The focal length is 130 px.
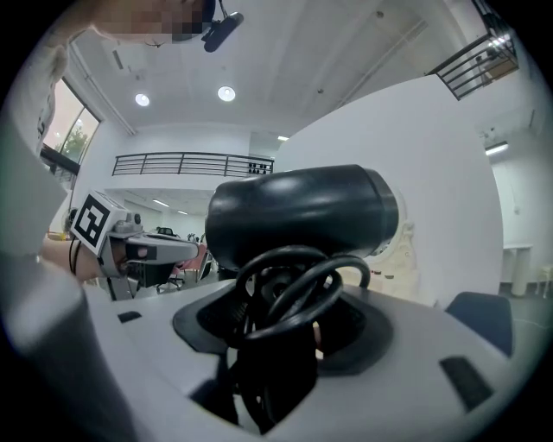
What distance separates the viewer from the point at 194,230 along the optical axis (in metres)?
5.52

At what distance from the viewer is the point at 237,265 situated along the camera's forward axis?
0.322 feet

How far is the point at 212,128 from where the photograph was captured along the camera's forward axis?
150.46 inches

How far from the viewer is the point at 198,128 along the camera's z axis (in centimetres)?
366.5

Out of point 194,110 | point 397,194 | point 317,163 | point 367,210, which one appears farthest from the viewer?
point 194,110

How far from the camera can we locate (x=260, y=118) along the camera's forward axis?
3928 millimetres

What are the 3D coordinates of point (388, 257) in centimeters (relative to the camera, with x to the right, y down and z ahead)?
(69.5, 25.3, 66.2)

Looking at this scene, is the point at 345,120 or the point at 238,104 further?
the point at 238,104

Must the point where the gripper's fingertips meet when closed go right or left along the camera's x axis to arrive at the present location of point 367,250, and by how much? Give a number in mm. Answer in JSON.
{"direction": "right", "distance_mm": 79}

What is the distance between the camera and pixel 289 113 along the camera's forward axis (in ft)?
12.66

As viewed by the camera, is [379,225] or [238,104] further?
[238,104]

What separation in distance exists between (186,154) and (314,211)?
16.331ft

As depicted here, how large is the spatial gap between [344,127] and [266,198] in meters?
1.50

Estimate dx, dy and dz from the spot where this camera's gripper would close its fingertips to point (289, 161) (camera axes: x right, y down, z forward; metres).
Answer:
(0.237, -1.236, 2.528)

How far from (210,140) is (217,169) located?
47.49 inches

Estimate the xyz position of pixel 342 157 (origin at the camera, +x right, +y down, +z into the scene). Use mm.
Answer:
(621, -581, 1124)

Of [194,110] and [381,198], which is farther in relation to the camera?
[194,110]

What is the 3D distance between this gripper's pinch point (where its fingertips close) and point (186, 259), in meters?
0.13

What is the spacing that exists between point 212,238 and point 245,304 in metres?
0.06

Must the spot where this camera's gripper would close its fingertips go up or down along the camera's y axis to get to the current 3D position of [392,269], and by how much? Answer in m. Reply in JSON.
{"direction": "down", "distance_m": 0.267}

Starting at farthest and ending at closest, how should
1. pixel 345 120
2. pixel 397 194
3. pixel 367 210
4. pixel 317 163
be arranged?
pixel 317 163, pixel 345 120, pixel 397 194, pixel 367 210

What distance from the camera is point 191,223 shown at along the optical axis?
18.089ft

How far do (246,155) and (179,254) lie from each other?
4.60 m

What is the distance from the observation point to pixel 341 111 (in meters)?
1.10

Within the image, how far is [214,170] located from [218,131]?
155.9 cm

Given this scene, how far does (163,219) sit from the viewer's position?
5110 mm

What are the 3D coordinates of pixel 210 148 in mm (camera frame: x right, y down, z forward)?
(-2250, -2320, 3768)
